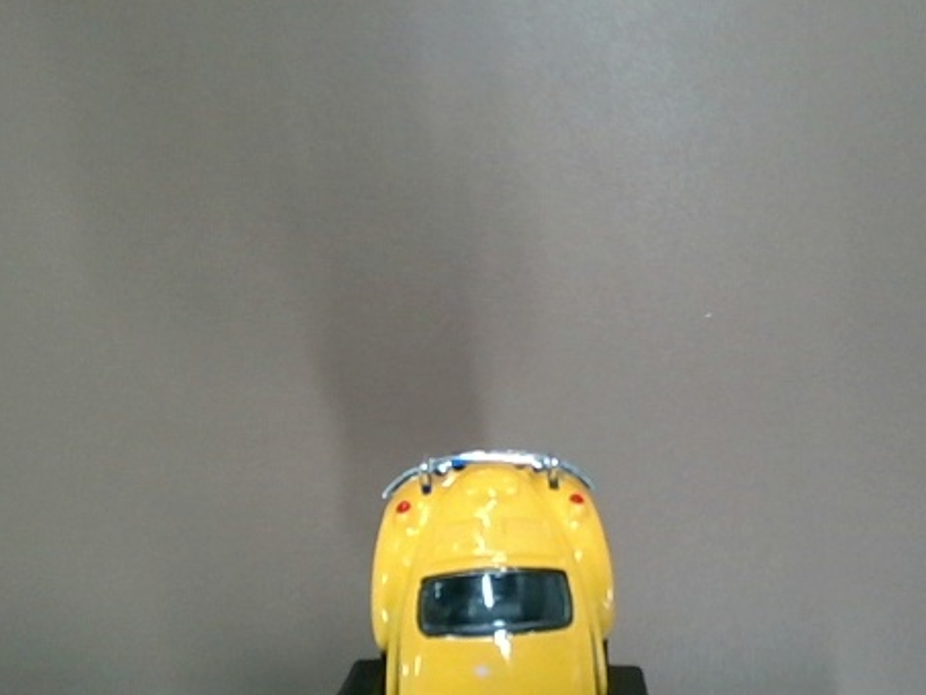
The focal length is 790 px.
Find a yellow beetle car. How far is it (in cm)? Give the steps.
Pixel: (493, 573)
Edges: (387, 680), (606, 680)
Apparent size = 606 - 387 = 219 px
Actual size ≈ 3.9 cm
Distance from the camera = focal length × actual size / apparent size = 790 × 3.9 / 219 = 14.1 cm
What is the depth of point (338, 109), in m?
0.260
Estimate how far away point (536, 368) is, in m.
0.271
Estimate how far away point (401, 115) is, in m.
0.261
